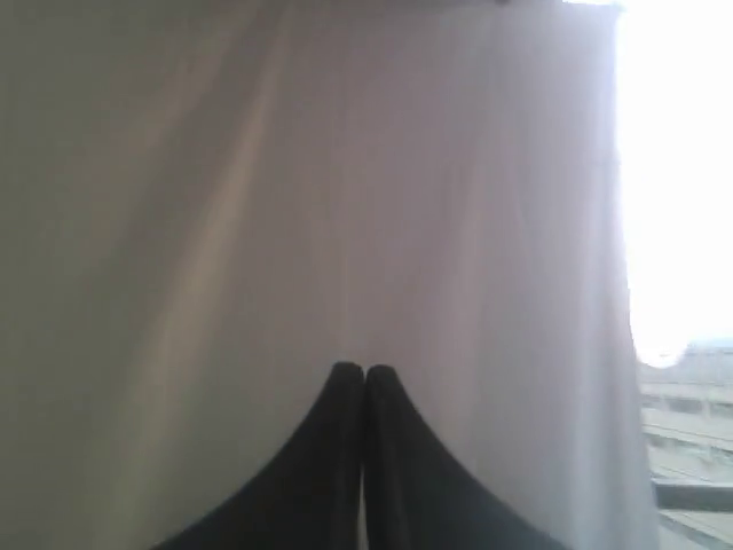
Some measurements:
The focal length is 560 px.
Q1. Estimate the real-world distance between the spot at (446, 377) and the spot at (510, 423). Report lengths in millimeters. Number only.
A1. 72

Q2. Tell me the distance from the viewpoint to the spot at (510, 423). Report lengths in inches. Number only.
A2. 19.6

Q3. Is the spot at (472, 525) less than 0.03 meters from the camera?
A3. Nope.

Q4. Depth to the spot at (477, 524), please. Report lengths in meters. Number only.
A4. 0.065

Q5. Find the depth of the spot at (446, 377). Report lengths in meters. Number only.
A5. 0.490

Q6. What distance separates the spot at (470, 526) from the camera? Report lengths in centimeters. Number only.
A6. 6.4

